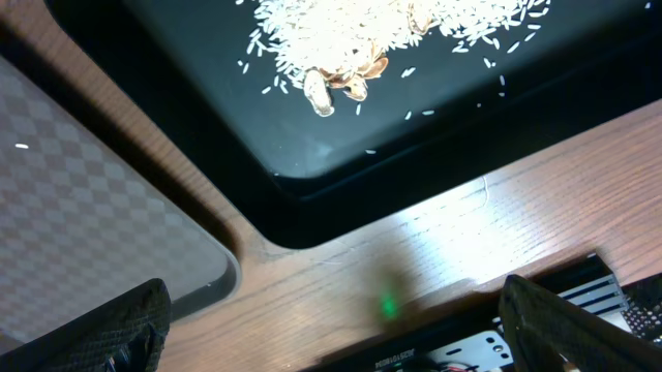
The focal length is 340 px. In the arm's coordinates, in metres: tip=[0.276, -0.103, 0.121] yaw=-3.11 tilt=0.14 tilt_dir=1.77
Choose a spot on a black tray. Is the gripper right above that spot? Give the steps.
Black tray: pixel (167, 44)
Where the gripper would land: (323, 124)
Offset right in the picture ≈ -0.084 m
Offset up in the picture ≈ 0.048 m
Picture right, in the arm's axes = (cos(yaw), sin(yaw)) = (cos(-3.11), sin(-3.11)) = (-1.000, -0.032)
Picture up, in the arm's axes = (-sin(yaw), cos(yaw)) = (0.032, -1.000)
Move = offset right * picture right + offset up * picture up = -0.084 * (-1.000, -0.032) + 0.048 * (0.032, -1.000) = (0.086, -0.045) m
Goal = tip + move = (0.276, -0.103) + (0.086, -0.045) = (0.362, -0.148) m
Distance to move = sqrt(0.086^2 + (-0.045)^2) = 0.097 m
Lined up (within 0.02 m)? 0.097 >= 0.02, so no
